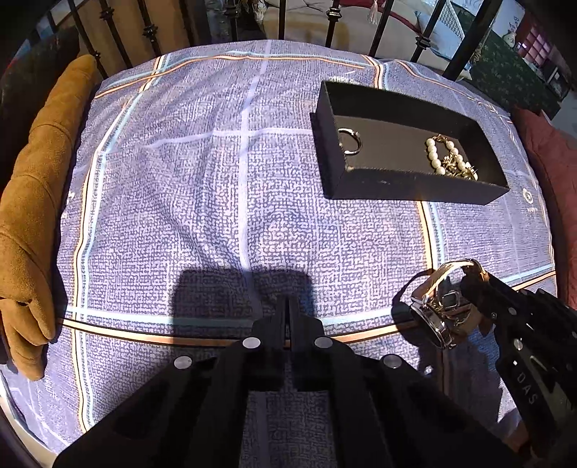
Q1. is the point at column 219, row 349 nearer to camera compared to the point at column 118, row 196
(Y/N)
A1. Y

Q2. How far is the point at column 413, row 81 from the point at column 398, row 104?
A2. approx. 13.8 cm

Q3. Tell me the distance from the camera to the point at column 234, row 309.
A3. approx. 13.2 cm

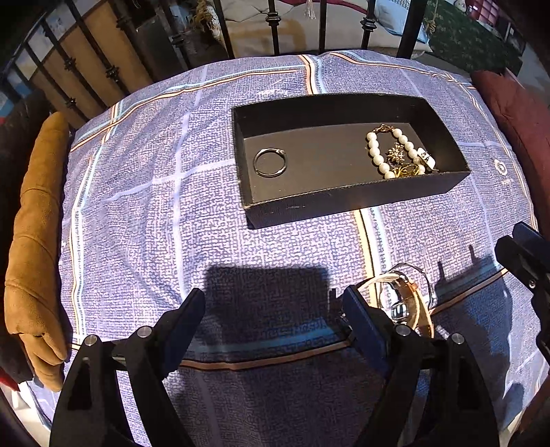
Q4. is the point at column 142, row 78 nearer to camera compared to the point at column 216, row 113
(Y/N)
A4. N

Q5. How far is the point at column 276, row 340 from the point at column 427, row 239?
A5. approx. 15.0 cm

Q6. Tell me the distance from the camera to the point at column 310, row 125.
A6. approx. 18.5 cm

